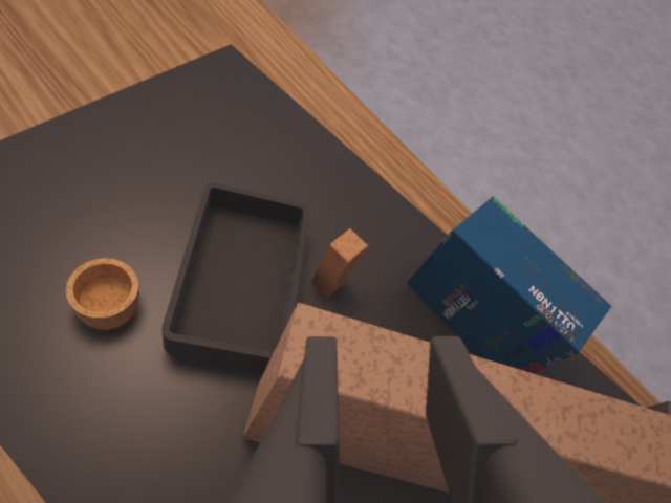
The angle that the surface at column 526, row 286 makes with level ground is 0°.
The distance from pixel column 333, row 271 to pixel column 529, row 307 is 13.1 cm.
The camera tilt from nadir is 34°.
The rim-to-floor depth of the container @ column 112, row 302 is 1.8 cm.
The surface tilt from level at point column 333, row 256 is 89°.
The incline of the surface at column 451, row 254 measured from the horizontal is 90°.
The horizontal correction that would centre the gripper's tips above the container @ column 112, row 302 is 14.9 cm.
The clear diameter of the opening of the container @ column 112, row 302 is 3.3 cm.
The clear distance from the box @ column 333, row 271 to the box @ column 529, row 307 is 5.1 cm.
